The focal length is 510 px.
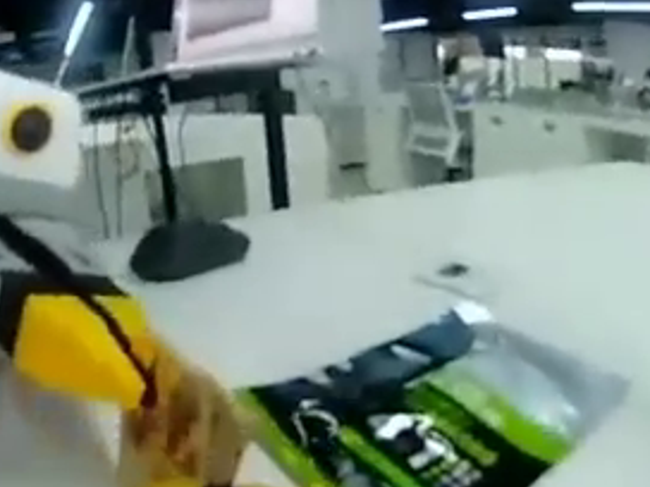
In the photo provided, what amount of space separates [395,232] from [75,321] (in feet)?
1.16

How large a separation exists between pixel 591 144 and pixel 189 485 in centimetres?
277.6

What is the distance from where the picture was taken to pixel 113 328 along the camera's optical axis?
153 mm

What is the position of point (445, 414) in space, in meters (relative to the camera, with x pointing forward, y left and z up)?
(0.196, -0.052, -0.069)

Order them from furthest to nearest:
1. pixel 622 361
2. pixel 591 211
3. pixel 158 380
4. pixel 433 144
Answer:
pixel 433 144
pixel 591 211
pixel 622 361
pixel 158 380

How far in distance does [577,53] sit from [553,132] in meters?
3.11

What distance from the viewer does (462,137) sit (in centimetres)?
329.3

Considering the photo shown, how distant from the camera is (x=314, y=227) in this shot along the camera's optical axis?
0.49 metres

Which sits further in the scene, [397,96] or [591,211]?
[397,96]

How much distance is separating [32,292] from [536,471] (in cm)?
19.0

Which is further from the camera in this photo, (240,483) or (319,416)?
(319,416)

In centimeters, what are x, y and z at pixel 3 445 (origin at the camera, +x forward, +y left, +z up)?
(17.0, 13.4, -8.7)

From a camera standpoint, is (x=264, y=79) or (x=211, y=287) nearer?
(x=211, y=287)

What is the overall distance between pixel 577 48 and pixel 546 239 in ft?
17.82

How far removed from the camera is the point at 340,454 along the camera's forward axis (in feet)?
0.57

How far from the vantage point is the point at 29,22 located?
13.743ft

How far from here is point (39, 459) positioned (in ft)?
0.54

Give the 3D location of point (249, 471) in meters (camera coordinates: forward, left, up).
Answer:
(0.169, 0.025, -0.083)

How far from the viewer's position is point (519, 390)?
0.687 ft

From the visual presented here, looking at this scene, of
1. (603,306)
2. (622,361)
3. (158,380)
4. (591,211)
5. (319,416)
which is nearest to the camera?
(158,380)

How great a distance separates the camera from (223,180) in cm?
201.4

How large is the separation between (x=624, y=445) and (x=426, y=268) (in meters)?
0.22

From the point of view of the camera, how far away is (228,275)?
368 mm
